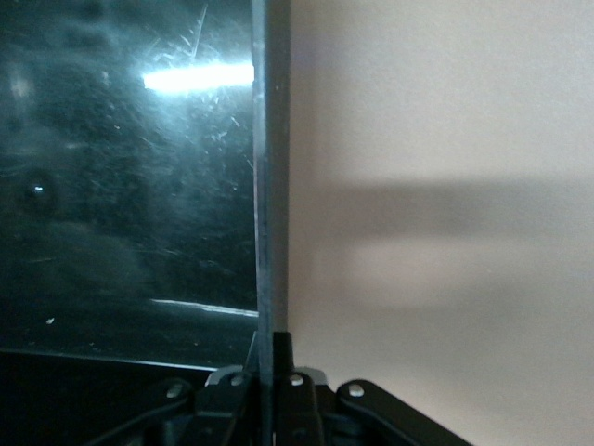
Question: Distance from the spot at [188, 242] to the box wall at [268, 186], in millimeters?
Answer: Roughly 124 mm.

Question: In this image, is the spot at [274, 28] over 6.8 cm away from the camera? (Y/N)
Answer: Y.

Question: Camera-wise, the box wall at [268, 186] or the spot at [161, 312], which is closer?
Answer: The box wall at [268, 186].

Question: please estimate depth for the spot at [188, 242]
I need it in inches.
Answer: Roughly 8.1 in.

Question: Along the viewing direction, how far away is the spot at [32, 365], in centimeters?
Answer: Roughly 20.9 cm.

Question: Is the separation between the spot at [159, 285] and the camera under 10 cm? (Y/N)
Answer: N.

